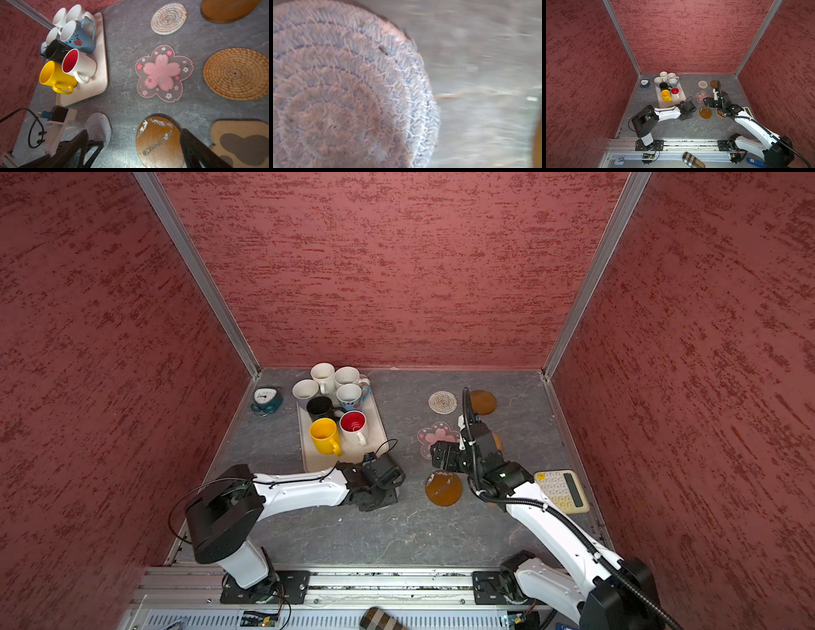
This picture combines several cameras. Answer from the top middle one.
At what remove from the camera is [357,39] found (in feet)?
0.274

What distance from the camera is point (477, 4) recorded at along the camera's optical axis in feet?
0.366

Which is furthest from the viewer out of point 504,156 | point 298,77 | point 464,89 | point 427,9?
point 504,156

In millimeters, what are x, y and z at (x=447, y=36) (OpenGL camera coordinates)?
(19, 23, -108)

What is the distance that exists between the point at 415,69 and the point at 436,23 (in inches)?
0.94

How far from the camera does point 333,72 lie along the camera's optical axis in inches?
3.21

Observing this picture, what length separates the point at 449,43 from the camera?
11.0 centimetres

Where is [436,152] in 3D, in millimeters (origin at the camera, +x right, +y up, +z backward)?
(16, -37, -123)

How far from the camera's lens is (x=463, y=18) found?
0.110 m

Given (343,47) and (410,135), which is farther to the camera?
(410,135)

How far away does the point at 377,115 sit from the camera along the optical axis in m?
0.095

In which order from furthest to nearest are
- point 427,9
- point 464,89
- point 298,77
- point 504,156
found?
point 504,156, point 464,89, point 427,9, point 298,77

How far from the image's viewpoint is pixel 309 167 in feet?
0.280

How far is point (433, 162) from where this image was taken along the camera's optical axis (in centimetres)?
12.4

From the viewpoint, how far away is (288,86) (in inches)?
2.94

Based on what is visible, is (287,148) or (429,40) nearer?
(287,148)

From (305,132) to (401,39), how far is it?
5.8 centimetres

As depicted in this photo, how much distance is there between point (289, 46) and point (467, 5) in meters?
0.088

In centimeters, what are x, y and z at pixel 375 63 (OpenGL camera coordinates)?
(-1.5, 0.9, -8.9)

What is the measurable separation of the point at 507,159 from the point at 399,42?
0.360ft

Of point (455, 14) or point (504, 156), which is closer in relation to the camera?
point (455, 14)

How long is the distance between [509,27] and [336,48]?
0.097 meters
